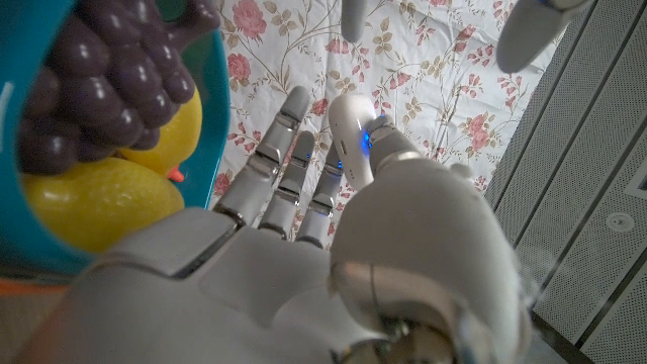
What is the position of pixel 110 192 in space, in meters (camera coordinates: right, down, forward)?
(-0.118, 0.002, 0.122)

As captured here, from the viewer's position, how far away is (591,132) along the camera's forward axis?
1.048 m

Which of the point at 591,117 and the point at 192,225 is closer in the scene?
the point at 192,225

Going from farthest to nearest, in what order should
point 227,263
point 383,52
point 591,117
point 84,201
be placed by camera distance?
point 591,117, point 383,52, point 84,201, point 227,263

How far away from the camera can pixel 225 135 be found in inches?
10.27

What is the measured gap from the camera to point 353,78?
55.1 centimetres

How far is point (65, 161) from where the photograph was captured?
3.72 inches

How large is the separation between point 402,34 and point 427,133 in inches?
9.67

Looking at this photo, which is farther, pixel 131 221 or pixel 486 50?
pixel 486 50

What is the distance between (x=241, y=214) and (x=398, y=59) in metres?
0.592

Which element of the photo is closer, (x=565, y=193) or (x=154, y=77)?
(x=154, y=77)

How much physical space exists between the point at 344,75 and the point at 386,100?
129mm

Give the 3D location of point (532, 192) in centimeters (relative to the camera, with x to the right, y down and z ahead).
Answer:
(113.5, 1.6, 124.8)

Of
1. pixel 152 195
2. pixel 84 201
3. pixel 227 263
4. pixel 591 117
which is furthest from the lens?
pixel 591 117

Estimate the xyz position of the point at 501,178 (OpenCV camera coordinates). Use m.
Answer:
(1.105, -0.065, 1.427)

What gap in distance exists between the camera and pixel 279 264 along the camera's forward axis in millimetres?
66

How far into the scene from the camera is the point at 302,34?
493 mm

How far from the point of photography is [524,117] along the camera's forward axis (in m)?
1.349

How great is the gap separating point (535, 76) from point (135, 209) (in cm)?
91.6

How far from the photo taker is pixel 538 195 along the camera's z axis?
3.982ft

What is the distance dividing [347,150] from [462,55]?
2.090ft

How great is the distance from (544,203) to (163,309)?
1.632 m

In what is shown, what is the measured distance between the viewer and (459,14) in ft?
1.762
